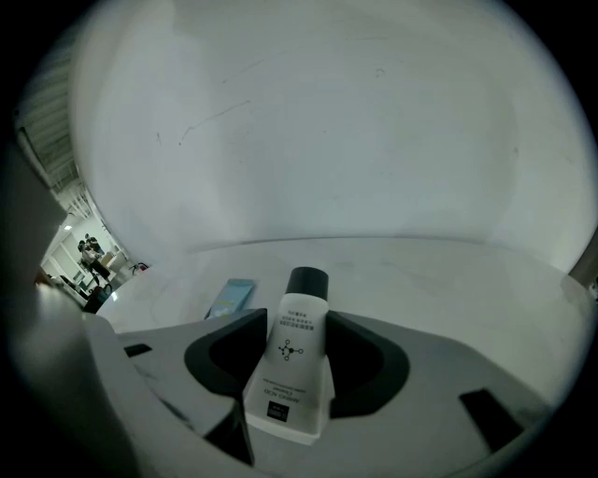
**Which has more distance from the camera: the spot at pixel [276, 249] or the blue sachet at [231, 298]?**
spot at pixel [276, 249]

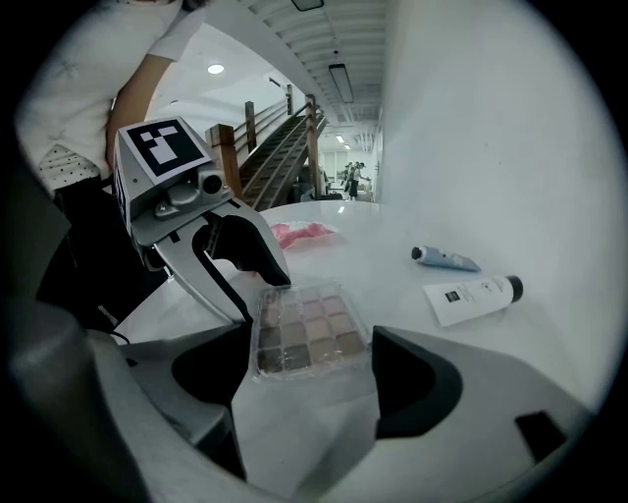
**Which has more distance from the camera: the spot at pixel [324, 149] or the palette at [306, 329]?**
spot at pixel [324, 149]

